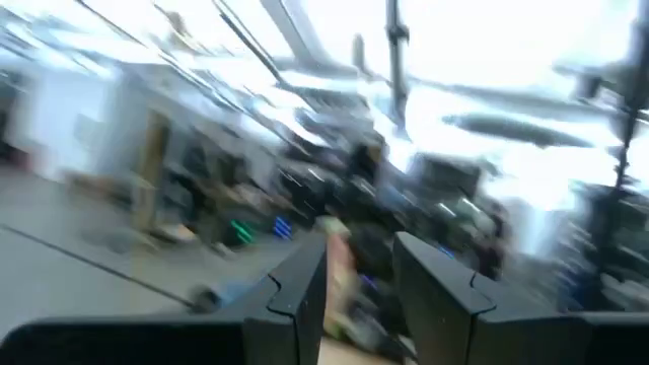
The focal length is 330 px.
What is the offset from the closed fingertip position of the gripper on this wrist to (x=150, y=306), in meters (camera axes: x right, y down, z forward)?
(-1.349, 0.895, 2.362)

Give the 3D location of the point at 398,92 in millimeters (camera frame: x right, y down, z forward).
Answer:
(907, -1195, 4199)

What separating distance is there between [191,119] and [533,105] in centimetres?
469.9

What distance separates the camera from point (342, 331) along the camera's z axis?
75.6cm

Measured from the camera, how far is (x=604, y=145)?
13.256ft

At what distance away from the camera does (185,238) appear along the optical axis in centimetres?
419.7

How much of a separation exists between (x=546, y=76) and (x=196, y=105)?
4666mm

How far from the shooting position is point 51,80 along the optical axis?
4825 mm

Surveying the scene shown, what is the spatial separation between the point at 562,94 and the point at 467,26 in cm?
143.9

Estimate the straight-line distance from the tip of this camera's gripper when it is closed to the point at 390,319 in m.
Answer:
0.70

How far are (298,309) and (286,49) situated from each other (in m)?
4.71

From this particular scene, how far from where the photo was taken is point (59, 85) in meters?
4.83

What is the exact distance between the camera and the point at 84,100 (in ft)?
15.92

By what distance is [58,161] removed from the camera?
488.1 centimetres

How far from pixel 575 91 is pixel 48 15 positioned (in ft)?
22.92

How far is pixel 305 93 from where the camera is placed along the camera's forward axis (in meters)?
4.68

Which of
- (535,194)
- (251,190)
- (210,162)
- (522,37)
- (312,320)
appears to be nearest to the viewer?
(312,320)

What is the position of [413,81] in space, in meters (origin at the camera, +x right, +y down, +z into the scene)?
(1.082, -1.313, 4.119)

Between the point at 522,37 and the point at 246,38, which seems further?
the point at 246,38

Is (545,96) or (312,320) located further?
(545,96)

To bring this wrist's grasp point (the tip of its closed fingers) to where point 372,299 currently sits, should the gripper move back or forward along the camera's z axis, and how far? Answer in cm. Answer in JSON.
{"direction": "forward", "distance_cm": 63.8}

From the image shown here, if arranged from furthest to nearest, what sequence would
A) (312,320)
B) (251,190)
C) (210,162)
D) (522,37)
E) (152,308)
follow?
(251,190) → (210,162) → (522,37) → (152,308) → (312,320)

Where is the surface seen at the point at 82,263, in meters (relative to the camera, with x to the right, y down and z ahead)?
(-2.169, 0.683, 2.884)

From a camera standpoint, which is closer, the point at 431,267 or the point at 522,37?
the point at 431,267

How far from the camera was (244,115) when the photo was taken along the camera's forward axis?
507.6 cm

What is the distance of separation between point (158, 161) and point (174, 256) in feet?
3.98

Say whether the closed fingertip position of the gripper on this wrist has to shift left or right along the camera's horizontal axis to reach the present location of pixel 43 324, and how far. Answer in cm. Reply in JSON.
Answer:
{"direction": "left", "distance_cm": 4.1}
